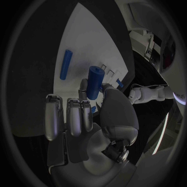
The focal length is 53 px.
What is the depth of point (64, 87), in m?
0.131
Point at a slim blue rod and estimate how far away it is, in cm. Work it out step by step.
Pixel: (65, 64)
Opposite edges: (61, 79), (69, 50)
Size in pixels = √((69 − 61)² + (79 − 50)²) = 30 px
Real size ≈ 5.0 cm
Depth = focal length × real size ÷ size in pixels = 53 × 5.0 ÷ 30 = 8.8 cm
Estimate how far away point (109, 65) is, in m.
0.175
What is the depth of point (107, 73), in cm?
17.1
